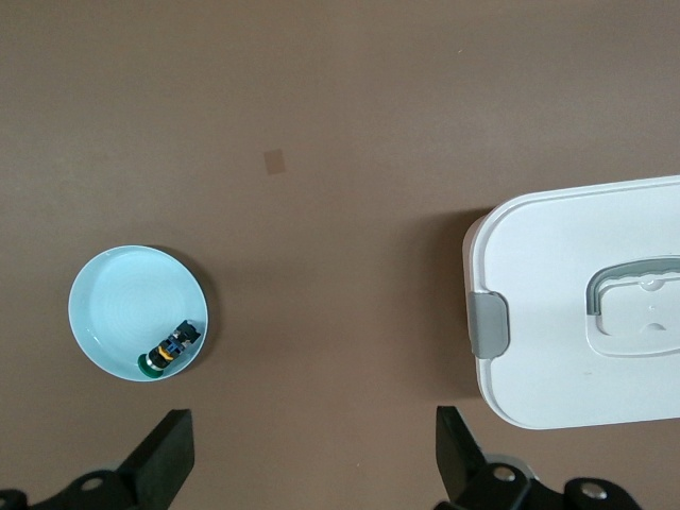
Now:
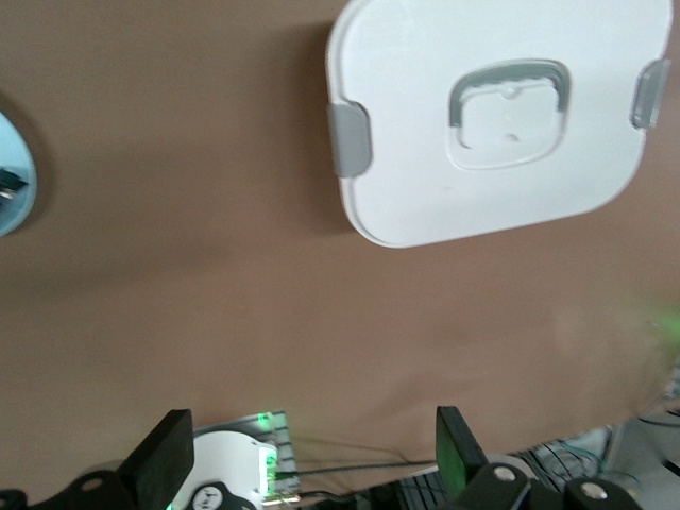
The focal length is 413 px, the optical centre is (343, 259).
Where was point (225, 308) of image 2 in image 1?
[342, 463]
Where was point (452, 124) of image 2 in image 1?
[590, 312]
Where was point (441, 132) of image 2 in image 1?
[580, 320]
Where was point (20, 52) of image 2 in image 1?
[219, 236]
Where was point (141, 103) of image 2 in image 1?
[298, 273]
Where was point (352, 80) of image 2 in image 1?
[493, 273]
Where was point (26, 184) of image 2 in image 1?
[199, 335]
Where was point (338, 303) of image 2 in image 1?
hidden
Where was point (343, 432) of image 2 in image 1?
out of view
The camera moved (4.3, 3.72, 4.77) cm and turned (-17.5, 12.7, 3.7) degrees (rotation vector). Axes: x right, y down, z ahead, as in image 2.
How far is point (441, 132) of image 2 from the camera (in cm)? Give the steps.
In image 1: (580, 320)
Lens distortion: small
With the camera's turn undone = (580, 320) rotated by (17.5, -12.7, -3.7) degrees = (470, 181)
Disparity in y = 181 - 132 = 49 px
Pixels from centre = 181 - 259 = -78 px
Depth = (focal length * move down - pixels from centre * move ahead) / disparity = (413 * 3.72 - (-78) * 4.77) / 49 = (1536.36 - (-372.06)) / 49 = 1908.42 / 49 = 38.9 cm
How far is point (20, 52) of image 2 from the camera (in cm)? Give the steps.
In image 1: (219, 236)
Lens distortion: small
With the camera's turn undone = (219, 236) rotated by (17.5, -12.7, -3.7) degrees = (91, 106)
Disparity in x = 91 - 20 = 71 px
Pixels from centre = 91 - 343 = -252 px
Depth = (focal length * move right - pixels from centre * move ahead) / disparity = (413 * 4.3 - (-252) * 4.77) / 71 = (1775.9 - (-1202.04)) / 71 = 2977.94 / 71 = 41.9 cm
